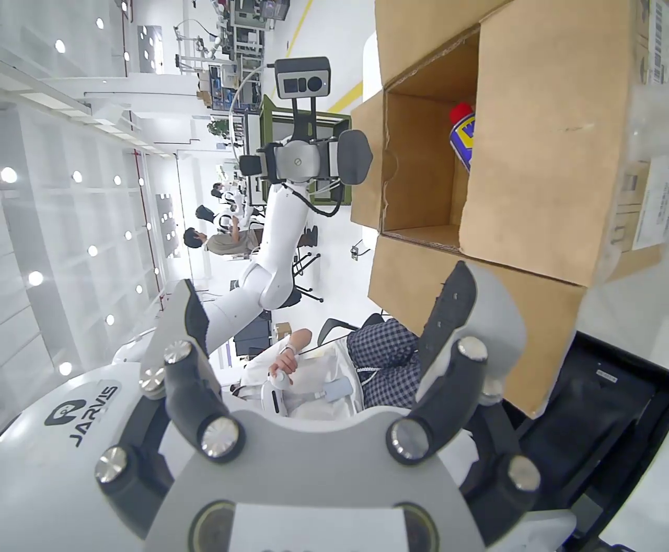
Q: distance camera the spot at pixel 296,147
Use a full sentence.
A: The spot at pixel 296,147 sits 12.5 inches from the camera.
Q: camera to the spot at pixel 350,138 longer than camera to the spot at pixel 530,256?
A: Yep.
Q: Between the spot at pixel 564,205 and the spot at pixel 271,427, which is further from where the shot was taken? Use a full sentence.
A: Between the spot at pixel 271,427 and the spot at pixel 564,205, the greater distance from the camera belongs to the spot at pixel 564,205.
Q: What is the range offset of the spot at pixel 172,141 behind the spot at pixel 556,411? Use a full sentence.
A: The extra depth of the spot at pixel 172,141 over the spot at pixel 556,411 is 222.4 inches.
Q: From the spot at pixel 556,411, how far is the spot at pixel 172,141? Use a full sentence.
A: The straight-line distance between the spot at pixel 556,411 and the spot at pixel 172,141 is 313.5 inches.
Q: Estimate, in the real 3D scene, the distance from the spot at pixel 530,256 to the spot at pixel 564,205. Use a full sentence.
A: The 3D distance between the spot at pixel 530,256 and the spot at pixel 564,205 comes to 1.9 inches.
